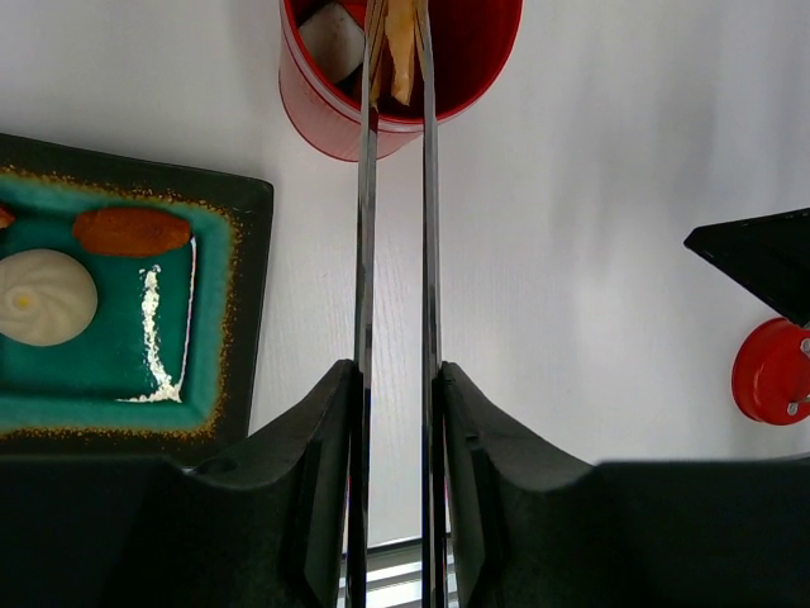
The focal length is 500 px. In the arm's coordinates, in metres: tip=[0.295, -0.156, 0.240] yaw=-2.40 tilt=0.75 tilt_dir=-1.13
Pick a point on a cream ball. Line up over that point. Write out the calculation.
Cream ball: at (44, 294)
Spot straight below the gripper: (322, 288)
Error right in the image ≈ -0.166 m
Error up in the image ≈ 0.004 m
Image right, in the arm's axes = (cos(yaw), sin(yaw)) = (cos(-2.40), sin(-2.40)) = (-0.737, -0.675)
Image up, in the arm's axes = (-sin(yaw), cos(yaw)) = (0.675, -0.737)
Move = error right * image right + error up * image up = -0.166 * (-0.737, -0.675) + 0.004 * (0.675, -0.737) = (0.125, 0.109) m
Target = tip + move = (0.295, -0.156) + (0.125, 0.109) = (0.420, -0.047) m
Length of the move = sqrt(0.125^2 + 0.109^2) = 0.166 m
Lined up before moving (within 0.02 m)? 0.166 >= 0.02, so no
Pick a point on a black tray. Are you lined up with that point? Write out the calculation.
Black tray: at (253, 317)
Spot straight below the gripper: (322, 288)
Error right in the image ≈ -0.049 m
Error up in the image ≈ -0.016 m
Image right, in the arm's axes = (cos(yaw), sin(yaw)) = (cos(-2.40), sin(-2.40)) = (-0.737, -0.675)
Image up, in the arm's axes = (-sin(yaw), cos(yaw)) = (0.675, -0.737)
Move = error right * image right + error up * image up = -0.049 * (-0.737, -0.675) + (-0.016) * (0.675, -0.737) = (0.025, 0.045) m
Target = tip + move = (0.295, -0.156) + (0.025, 0.045) = (0.320, -0.111) m
Length of the move = sqrt(0.025^2 + 0.045^2) = 0.051 m
Lined up (within 0.02 m)? 0.051 >= 0.02, so no
